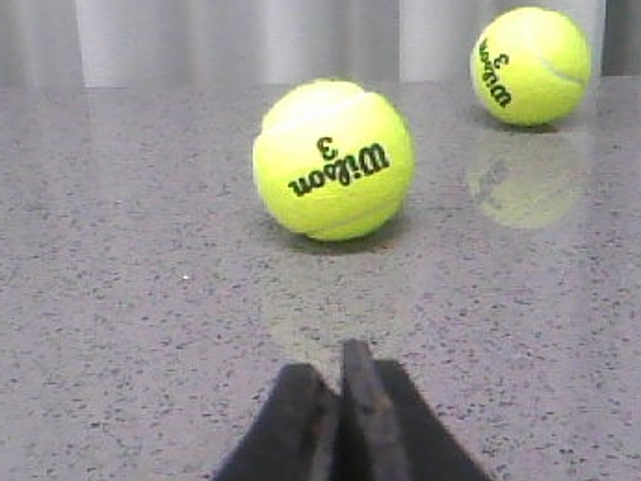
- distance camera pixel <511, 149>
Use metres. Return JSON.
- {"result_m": 0.50}
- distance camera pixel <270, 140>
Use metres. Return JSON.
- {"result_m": 0.37}
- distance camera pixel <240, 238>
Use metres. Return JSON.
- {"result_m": 0.40}
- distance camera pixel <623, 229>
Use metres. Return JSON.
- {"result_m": 0.40}
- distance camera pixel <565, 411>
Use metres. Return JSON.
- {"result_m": 0.27}
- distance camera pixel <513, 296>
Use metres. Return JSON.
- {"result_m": 0.34}
